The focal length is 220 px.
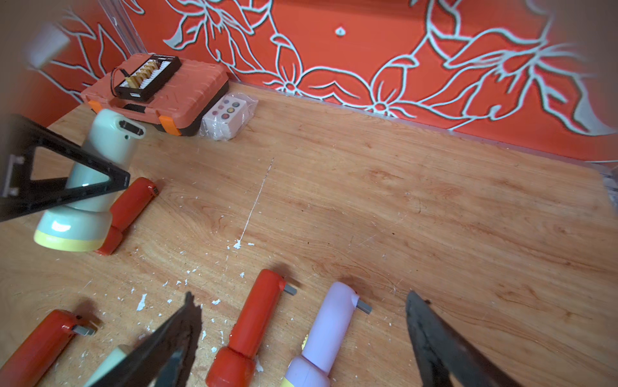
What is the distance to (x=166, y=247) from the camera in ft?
1.114

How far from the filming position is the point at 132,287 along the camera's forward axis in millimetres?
308

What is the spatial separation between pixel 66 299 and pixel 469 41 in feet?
2.401

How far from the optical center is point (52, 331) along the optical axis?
0.833ft

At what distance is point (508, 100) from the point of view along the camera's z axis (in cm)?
41.1

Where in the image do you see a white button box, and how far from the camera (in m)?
[228, 115], 0.455 m

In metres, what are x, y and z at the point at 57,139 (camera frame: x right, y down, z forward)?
(-0.195, -0.036, 0.172)

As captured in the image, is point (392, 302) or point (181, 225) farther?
point (181, 225)

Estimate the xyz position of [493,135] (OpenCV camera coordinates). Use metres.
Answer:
(0.413, -0.107, 0.465)

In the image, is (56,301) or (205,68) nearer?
(56,301)

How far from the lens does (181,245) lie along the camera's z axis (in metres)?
0.341

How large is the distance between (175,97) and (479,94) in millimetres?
618

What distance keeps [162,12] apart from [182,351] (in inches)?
30.21

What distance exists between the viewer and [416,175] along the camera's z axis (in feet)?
1.326

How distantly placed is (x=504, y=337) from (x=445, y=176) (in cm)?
23.6

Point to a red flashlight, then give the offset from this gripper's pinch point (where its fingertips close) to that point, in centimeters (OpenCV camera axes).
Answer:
[132, 207], offset (-27.7, -2.2, 25.7)

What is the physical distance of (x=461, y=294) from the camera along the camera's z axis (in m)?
0.293

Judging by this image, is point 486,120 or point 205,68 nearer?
point 486,120

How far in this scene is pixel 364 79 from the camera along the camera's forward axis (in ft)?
1.603
